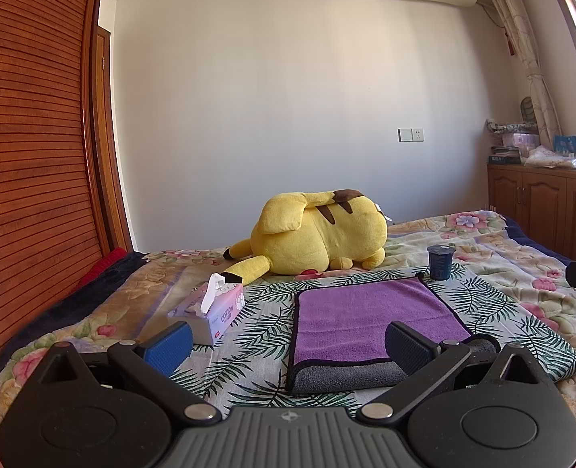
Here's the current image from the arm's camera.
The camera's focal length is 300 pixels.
Camera distance of the spot at (532,300)? I need it in cm. Roughly is fine. Answer: About 46 centimetres.
i need the depth for the spot at (317,381)
I need it in cm. Roughly is fine. Answer: About 32 centimetres.
In terms of distance from the camera, does the spot at (183,112) exceed the bed near (489,257)? Answer: Yes.
How far from the camera would you say the spot at (535,371) is? I need it in cm. Roughly is fine. Answer: About 6 centimetres.
what depth is the spot at (346,150) at
I need it in cm. Roughly is fine. Answer: About 171 centimetres.
distance from camera to the spot at (342,383)? I need it in cm. Roughly is fine. Answer: About 32 centimetres.
Estimate depth: the spot at (507,89). I need it in cm. Roughly is fine. Answer: About 152 centimetres.
